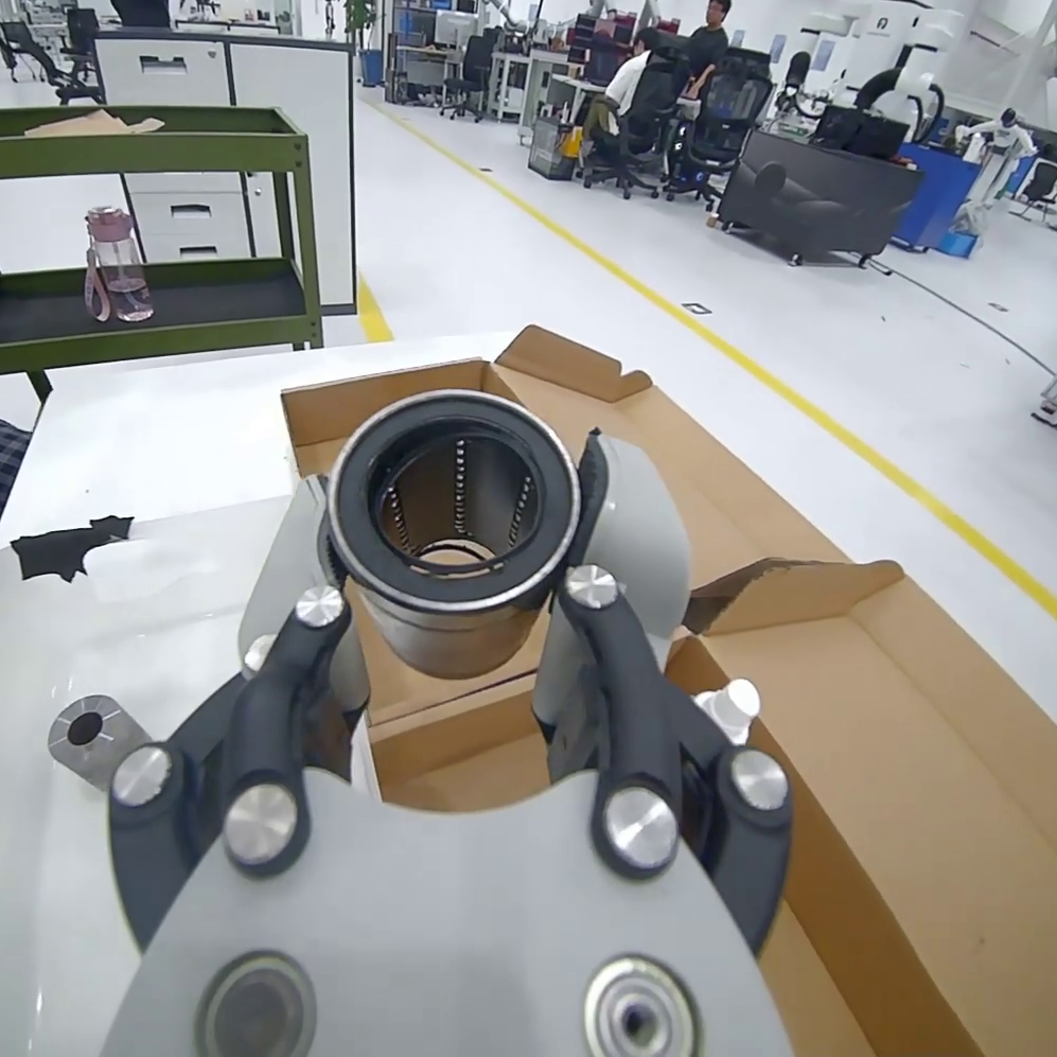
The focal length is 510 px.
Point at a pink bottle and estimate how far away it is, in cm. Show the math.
Pixel: (116, 279)
Opposite edges: (87, 272), (141, 259)
Size in pixels = √((141 − 87)² + (272 − 259)²) = 56 px
True size ≈ 10.7 cm
Depth = focal length × true size ÷ size in pixels = 510 × 10.7 ÷ 56 = 97.4 cm
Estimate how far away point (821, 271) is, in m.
3.294
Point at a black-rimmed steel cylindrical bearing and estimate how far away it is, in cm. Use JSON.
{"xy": [451, 627], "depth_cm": 9.9}
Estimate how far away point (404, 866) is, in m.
0.054
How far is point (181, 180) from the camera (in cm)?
163.7
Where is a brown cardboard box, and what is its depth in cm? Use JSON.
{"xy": [874, 745], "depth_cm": 29.6}
